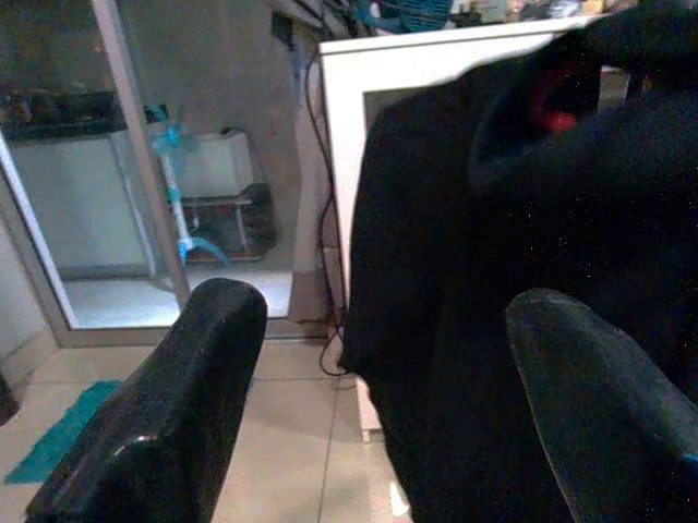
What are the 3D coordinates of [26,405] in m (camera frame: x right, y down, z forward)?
(-0.843, 0.365, 1.148)

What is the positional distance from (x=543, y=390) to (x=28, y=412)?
139.3 cm

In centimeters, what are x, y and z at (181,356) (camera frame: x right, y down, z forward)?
(-2.7, 1.4, 6.9)

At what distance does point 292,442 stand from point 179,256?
2.041ft

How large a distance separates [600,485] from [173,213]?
183.5 centimetres

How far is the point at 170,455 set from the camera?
0.192 ft

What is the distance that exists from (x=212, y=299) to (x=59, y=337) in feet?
5.084

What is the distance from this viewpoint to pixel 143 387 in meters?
0.064

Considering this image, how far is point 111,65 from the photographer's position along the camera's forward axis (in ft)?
3.488

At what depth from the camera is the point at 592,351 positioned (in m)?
0.074

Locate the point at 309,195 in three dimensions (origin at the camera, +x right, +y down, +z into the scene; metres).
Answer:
(-0.098, -0.156, 1.008)

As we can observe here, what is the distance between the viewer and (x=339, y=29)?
2.928ft

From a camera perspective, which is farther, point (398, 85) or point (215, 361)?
point (398, 85)

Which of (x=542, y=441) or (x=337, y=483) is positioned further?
(x=337, y=483)

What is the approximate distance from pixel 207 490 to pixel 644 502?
64 mm

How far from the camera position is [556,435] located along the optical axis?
0.081 meters

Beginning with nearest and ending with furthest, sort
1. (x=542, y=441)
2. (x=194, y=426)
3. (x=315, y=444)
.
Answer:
(x=194, y=426) < (x=542, y=441) < (x=315, y=444)

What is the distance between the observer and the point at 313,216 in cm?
101.6

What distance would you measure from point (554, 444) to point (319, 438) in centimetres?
98.4

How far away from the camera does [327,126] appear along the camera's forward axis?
28.87 inches

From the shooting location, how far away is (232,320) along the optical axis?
8.3 centimetres

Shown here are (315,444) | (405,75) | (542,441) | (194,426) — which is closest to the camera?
(194,426)

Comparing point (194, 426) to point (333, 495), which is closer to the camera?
point (194, 426)
